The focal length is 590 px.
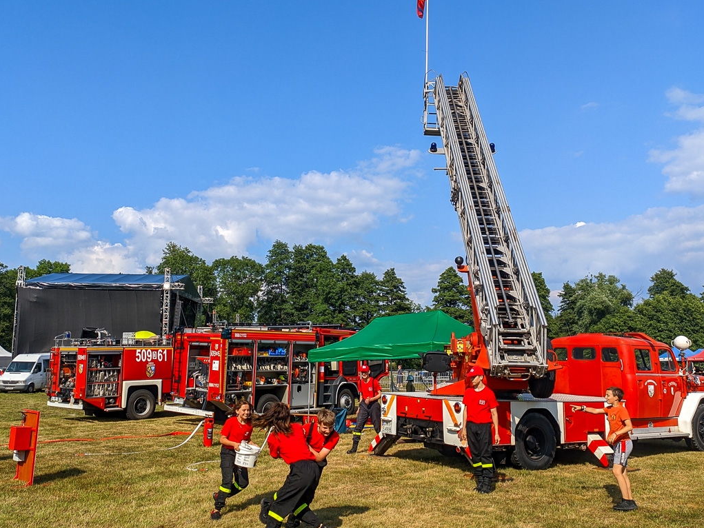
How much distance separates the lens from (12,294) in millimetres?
64391

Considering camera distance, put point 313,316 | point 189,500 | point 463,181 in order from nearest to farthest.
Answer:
1. point 189,500
2. point 463,181
3. point 313,316

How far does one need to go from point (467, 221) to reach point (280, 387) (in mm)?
8326

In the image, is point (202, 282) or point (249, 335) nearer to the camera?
point (249, 335)

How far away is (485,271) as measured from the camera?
10.5 metres

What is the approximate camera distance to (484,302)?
10.1m

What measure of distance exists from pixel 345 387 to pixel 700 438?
10.1 metres

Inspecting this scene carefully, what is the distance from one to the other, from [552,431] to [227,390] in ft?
28.8

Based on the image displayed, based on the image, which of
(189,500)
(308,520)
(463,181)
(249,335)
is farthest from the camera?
(249,335)

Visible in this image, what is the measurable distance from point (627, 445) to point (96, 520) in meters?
6.68

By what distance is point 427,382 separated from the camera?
28863mm

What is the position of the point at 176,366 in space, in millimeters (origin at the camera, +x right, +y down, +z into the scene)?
(-5430, 3165, 18241)

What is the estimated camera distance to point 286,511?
19.7ft

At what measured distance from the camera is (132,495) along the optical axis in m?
8.30

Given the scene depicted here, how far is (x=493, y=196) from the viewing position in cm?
1189

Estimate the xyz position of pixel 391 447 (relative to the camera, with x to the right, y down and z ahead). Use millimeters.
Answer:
(837, 3841, 12492)

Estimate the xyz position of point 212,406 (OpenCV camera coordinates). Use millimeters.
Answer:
(-3749, 3835, 15927)

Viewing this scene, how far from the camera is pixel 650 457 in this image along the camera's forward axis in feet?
38.1

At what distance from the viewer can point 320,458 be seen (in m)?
6.17

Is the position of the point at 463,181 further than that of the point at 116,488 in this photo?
Yes

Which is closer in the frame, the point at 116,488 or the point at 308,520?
the point at 308,520

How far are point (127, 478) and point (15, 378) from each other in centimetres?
2431

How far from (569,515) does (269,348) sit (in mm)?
10907
